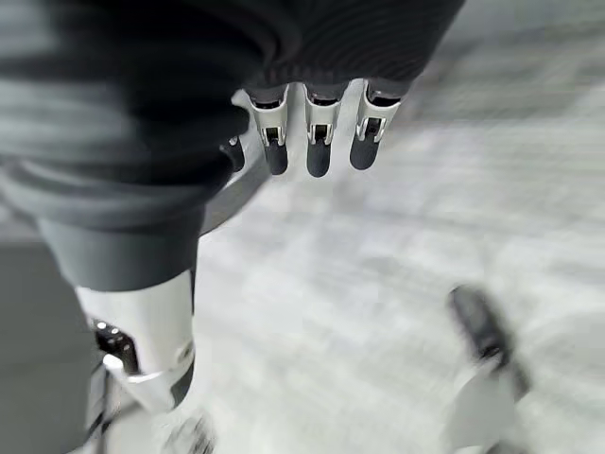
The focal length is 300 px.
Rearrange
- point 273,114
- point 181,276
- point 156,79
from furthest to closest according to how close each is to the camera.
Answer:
1. point 273,114
2. point 181,276
3. point 156,79

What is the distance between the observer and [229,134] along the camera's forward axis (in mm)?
67

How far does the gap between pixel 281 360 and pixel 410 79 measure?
33.43 inches

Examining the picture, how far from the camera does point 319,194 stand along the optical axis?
0.794m

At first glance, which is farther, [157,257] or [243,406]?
[243,406]

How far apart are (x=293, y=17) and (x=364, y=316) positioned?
0.693 metres

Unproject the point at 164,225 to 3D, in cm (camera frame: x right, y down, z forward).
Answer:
(-2.5, -0.3, 6.1)

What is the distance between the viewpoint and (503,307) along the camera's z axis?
0.522 metres

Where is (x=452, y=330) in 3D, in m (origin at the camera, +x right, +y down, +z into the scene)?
(0.315, 0.173, 0.570)

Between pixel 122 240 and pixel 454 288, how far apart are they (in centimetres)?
63.1

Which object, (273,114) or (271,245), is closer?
(273,114)

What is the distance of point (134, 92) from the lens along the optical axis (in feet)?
0.153

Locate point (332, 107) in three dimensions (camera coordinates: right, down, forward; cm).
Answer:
(2.1, -6.4, 14.3)

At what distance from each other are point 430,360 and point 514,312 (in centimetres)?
17.7

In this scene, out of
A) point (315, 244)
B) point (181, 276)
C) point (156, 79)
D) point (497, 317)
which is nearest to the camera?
point (156, 79)

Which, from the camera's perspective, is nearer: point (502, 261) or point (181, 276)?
point (181, 276)

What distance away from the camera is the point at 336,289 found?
29.29 inches

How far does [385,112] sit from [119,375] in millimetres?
143

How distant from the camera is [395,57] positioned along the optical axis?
76 millimetres

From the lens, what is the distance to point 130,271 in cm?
6.3

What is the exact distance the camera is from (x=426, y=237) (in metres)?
0.610

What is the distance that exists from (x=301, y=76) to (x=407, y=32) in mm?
29

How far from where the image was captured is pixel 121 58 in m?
0.043
